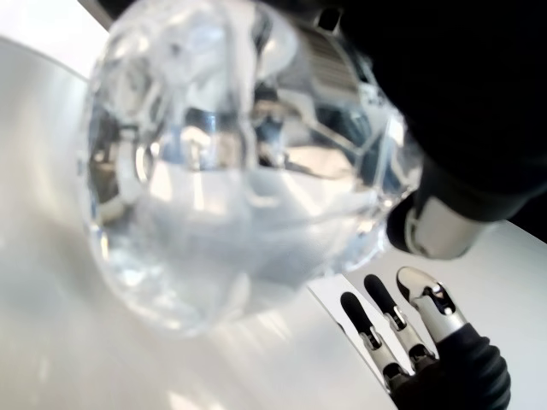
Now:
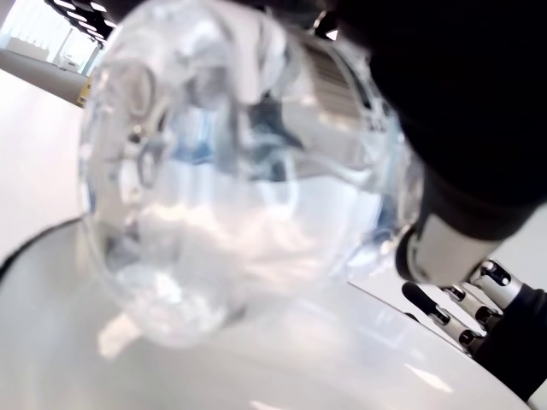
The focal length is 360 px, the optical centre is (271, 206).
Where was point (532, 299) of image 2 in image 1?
[472, 342]
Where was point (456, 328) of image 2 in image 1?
[385, 357]
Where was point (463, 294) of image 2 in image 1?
[404, 325]
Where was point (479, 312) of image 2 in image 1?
[415, 349]
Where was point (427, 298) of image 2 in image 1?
[364, 316]
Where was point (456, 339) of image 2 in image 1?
[381, 369]
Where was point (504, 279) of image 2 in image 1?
[447, 309]
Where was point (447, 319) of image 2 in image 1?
[378, 344]
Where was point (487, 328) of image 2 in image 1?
[417, 368]
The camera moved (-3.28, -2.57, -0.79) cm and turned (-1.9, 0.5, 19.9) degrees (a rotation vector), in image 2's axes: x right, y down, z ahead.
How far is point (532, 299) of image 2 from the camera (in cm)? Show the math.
Match in image 1: (472, 342)
Lens distortion: too large to triangulate
Depth: about 13.6 cm
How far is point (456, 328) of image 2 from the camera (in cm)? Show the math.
Match in image 1: (385, 357)
Lens distortion: too large to triangulate
Depth: about 20.3 cm
